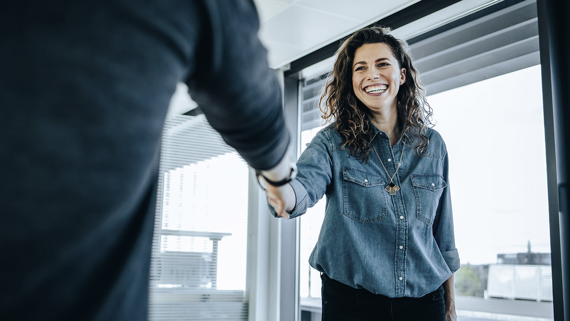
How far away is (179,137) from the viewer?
382 cm

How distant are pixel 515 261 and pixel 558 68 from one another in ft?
3.24

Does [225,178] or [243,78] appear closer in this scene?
[243,78]

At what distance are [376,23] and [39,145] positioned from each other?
3074 millimetres

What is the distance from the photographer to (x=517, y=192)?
7.98 ft

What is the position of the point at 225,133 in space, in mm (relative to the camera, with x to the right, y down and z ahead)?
(-64, -29, 497)

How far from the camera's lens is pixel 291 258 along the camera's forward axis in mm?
3834

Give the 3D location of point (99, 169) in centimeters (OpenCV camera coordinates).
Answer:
(-14, 1, 34)

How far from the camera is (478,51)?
108 inches

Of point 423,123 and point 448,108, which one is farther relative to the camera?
point 448,108

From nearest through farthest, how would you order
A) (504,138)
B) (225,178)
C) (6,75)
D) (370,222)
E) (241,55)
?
1. (6,75)
2. (241,55)
3. (370,222)
4. (504,138)
5. (225,178)

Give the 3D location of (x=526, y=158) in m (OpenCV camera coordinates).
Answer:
(1.26, -0.01, 2.41)

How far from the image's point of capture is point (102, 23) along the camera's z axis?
1.09 feet

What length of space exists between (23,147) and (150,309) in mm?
209

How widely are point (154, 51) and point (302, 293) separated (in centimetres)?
359

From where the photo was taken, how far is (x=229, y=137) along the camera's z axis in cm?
50

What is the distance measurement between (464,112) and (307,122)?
1.52m

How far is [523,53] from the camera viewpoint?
2.53 meters

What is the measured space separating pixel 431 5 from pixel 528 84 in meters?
0.77

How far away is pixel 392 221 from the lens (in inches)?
65.0

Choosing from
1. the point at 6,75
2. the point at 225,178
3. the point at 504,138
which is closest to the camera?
the point at 6,75

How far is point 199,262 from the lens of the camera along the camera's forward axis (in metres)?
3.73

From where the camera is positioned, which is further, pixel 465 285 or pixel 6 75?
pixel 465 285
